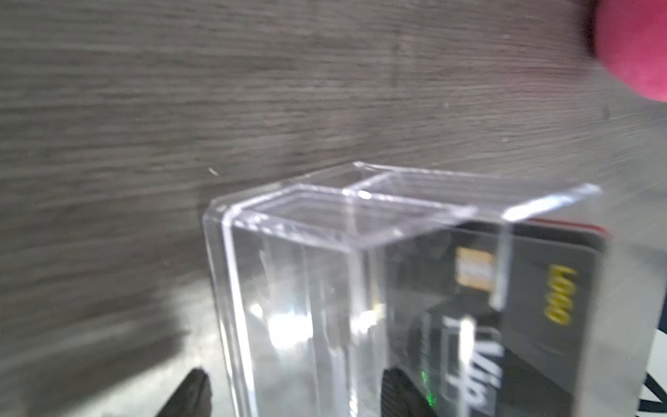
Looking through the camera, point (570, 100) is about 9 inches away.
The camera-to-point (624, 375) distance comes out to 19 inches.
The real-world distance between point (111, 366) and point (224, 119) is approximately 3 inches.
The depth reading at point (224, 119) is 4 inches.
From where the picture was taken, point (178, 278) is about 4 inches away.
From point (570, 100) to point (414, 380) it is 7 inches.
